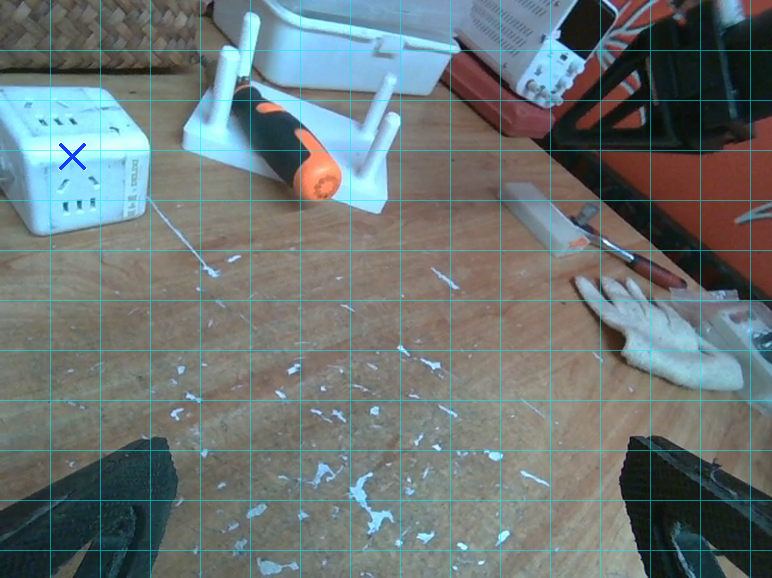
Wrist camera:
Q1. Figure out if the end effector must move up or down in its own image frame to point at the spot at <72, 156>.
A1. Up

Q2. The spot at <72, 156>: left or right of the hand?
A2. Left

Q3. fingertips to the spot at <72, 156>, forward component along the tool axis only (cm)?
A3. 15.4 centimetres

